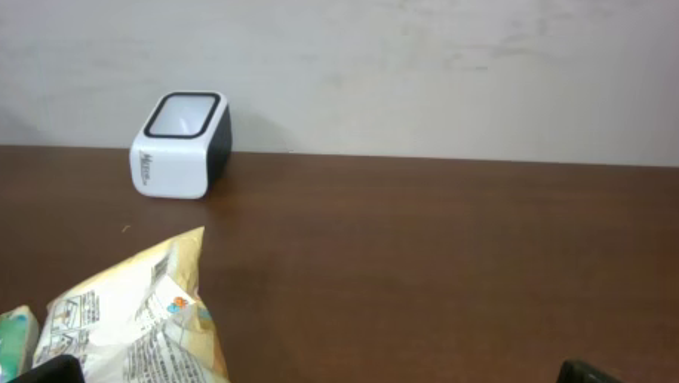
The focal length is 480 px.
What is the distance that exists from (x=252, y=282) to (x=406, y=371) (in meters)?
0.151

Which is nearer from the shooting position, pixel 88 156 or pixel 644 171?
pixel 644 171

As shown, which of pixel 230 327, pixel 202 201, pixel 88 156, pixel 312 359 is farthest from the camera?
pixel 88 156

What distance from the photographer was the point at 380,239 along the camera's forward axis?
1.508 feet

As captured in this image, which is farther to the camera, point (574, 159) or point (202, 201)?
point (574, 159)

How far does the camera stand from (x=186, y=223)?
0.487 meters

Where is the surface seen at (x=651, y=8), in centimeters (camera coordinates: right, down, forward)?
(32.4, -19.0, 51.8)

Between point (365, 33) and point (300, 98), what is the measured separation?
0.114 meters

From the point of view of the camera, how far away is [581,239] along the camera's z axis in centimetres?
45.8

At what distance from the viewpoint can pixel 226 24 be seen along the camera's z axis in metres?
0.582

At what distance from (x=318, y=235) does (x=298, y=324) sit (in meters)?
0.125

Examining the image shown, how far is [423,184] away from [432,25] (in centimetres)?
17.9

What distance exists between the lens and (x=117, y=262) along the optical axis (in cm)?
42.8

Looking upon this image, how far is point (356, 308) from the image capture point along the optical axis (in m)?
0.373

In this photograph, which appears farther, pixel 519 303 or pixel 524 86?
pixel 524 86

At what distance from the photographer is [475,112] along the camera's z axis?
59.3cm

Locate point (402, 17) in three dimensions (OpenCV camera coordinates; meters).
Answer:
(0.070, -0.197, 0.553)

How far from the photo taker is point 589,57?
548 millimetres

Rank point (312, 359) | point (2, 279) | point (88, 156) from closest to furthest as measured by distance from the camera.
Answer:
1. point (312, 359)
2. point (2, 279)
3. point (88, 156)

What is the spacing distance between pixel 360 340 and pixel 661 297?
0.797 feet

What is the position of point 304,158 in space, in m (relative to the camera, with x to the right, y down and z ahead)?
(-0.047, -0.043, 0.633)

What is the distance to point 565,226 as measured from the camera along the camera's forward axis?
18.89 inches

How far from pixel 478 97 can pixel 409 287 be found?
0.289m
